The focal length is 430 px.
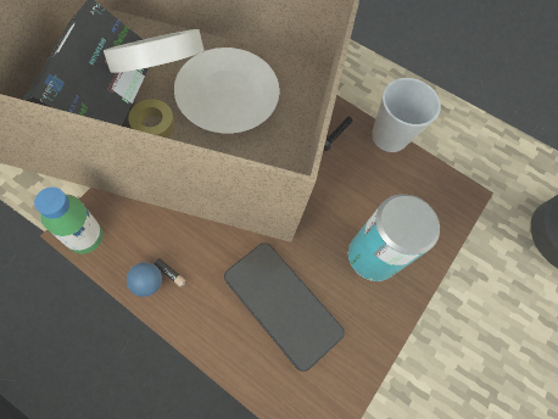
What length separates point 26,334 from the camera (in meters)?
1.057

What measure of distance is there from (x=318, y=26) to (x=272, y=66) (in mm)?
90

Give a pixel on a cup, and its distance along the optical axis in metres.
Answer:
(406, 107), 0.604 metres

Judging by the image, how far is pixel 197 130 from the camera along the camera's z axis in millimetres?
595

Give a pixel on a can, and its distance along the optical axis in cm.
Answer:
(394, 238), 43.2 cm

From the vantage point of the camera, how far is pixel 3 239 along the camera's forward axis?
1143 millimetres

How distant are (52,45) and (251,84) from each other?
11.23 inches

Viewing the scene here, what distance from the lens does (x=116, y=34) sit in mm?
535

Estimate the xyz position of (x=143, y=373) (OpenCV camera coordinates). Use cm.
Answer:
(-33.9, 40.9, 105.2)

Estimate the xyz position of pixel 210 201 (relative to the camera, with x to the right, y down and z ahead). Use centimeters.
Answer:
(-8.0, -0.9, 49.3)

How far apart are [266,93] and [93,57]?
0.233 metres

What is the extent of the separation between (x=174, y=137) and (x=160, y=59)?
14.3 cm

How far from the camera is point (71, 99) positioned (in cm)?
48.4

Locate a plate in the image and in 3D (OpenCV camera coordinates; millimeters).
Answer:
(227, 90), at (-76, -172, 621)

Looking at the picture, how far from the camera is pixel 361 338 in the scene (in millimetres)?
511

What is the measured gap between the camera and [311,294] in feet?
1.695

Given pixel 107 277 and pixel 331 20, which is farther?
pixel 331 20

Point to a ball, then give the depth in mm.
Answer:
(144, 279), 472 mm

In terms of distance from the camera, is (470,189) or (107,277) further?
(470,189)

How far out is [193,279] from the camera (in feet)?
1.695
